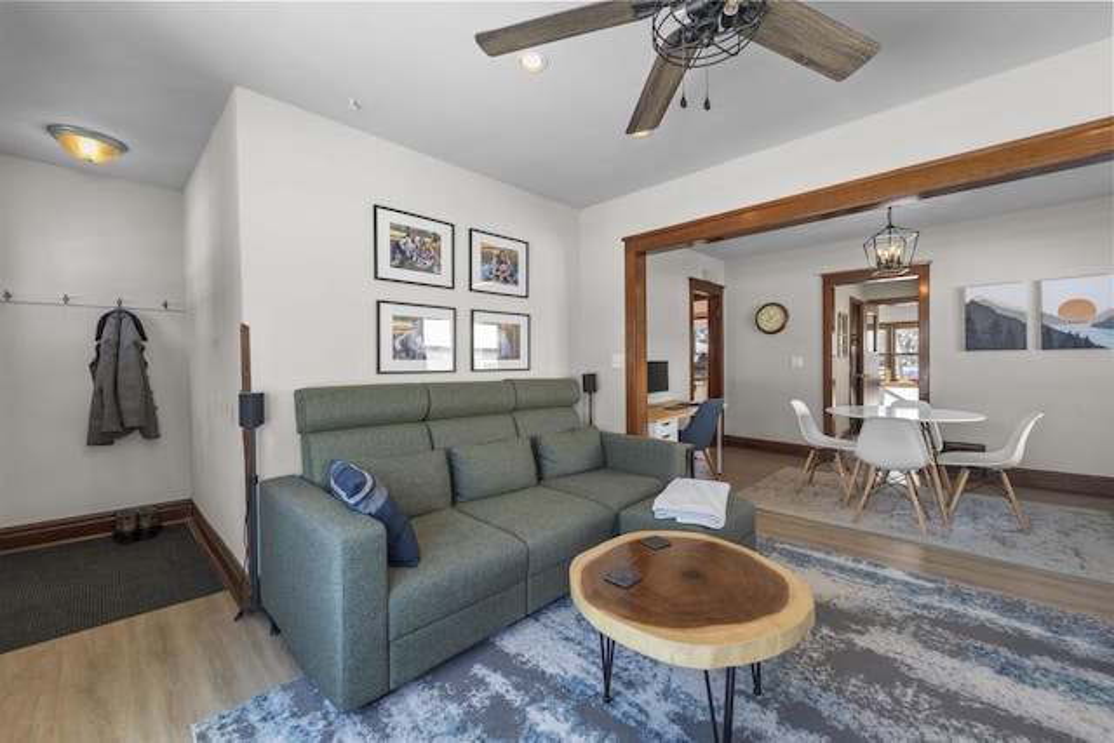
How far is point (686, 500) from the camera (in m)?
2.320
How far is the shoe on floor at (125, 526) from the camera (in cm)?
311.5
